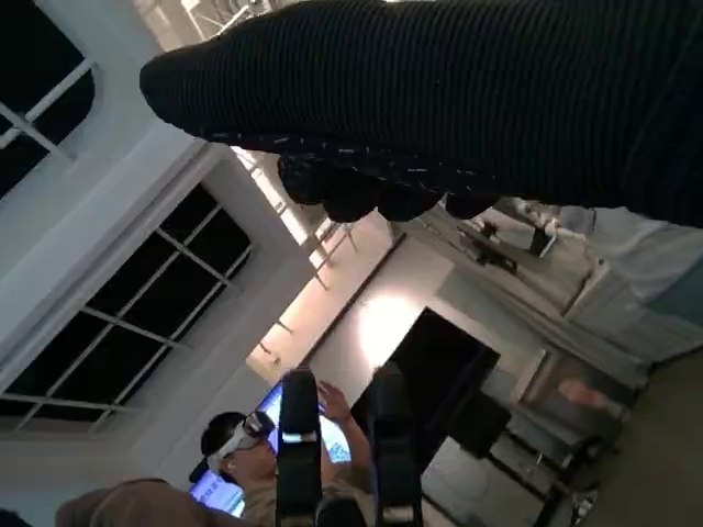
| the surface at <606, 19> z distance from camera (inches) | 2.1 |
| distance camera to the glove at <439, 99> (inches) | 2.5 |
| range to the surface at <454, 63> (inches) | 2.4 |
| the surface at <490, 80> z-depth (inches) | 2.4 |
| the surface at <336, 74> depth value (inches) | 2.7 |
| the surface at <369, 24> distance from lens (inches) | 2.6 |
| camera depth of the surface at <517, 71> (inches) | 2.3 |
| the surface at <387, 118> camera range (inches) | 2.7 |
